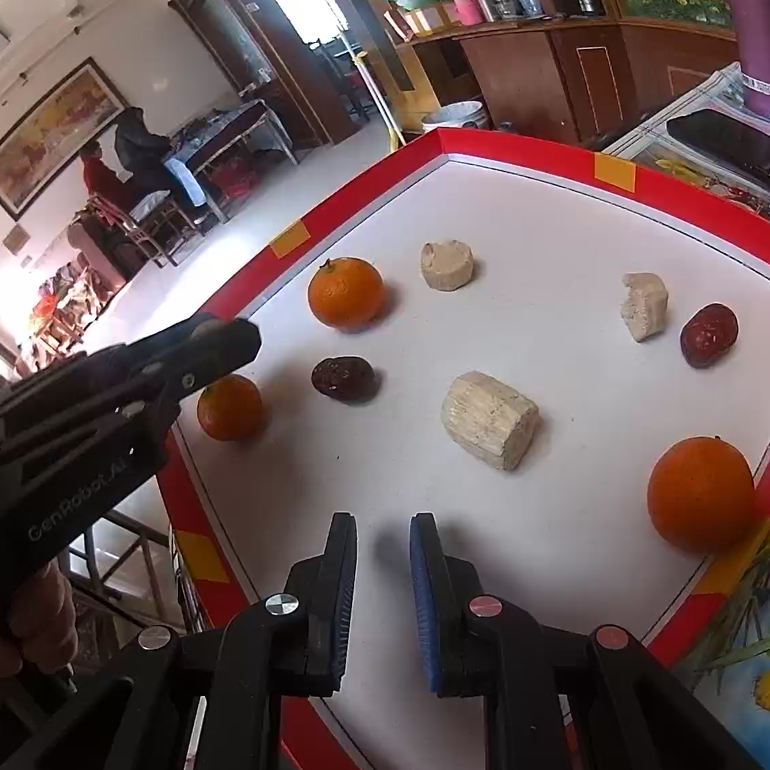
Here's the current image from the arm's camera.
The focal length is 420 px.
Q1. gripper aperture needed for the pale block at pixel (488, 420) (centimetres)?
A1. Best guess: 3.2 cm.

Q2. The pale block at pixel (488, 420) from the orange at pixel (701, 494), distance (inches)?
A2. 2.6 in or so.

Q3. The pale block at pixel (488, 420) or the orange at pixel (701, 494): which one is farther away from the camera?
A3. I'd go with the pale block.

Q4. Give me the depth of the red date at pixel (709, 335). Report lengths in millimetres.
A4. Estimated at 111 mm.

